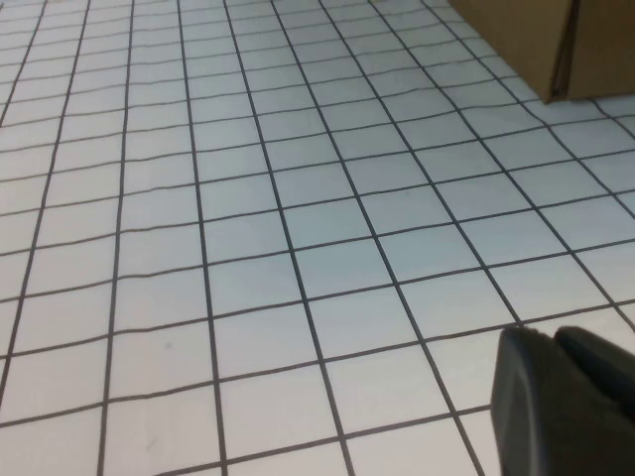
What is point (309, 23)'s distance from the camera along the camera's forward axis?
0.553 metres

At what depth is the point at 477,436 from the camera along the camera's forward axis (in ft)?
0.336

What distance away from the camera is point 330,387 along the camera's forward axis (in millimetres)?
259

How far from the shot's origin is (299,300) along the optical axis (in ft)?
0.975

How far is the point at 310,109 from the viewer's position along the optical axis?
0.437 meters

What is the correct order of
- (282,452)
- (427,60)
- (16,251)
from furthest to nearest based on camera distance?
(427,60), (16,251), (282,452)

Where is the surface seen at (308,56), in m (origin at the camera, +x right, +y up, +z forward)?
(-0.003, 0.158, 0.503)

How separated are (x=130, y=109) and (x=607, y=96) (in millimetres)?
343

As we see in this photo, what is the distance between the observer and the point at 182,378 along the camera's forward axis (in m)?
0.266

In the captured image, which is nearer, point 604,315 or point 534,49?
point 604,315

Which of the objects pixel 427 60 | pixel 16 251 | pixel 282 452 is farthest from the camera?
pixel 427 60

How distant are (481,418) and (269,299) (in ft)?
0.722

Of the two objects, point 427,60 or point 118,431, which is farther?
point 427,60

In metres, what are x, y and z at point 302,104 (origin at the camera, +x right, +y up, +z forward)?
(-0.007, 0.104, 0.443)

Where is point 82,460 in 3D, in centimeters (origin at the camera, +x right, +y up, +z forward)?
(-9.0, -8.5, 23.9)

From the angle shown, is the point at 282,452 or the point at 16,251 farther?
the point at 16,251

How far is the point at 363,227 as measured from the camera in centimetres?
33.7

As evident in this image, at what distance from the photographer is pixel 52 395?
10.34 inches

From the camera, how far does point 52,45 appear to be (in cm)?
54.3

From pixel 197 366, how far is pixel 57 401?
60mm

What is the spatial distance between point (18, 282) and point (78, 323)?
0.165 feet

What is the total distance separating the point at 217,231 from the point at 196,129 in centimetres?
11.5

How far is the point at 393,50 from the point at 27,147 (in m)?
0.293
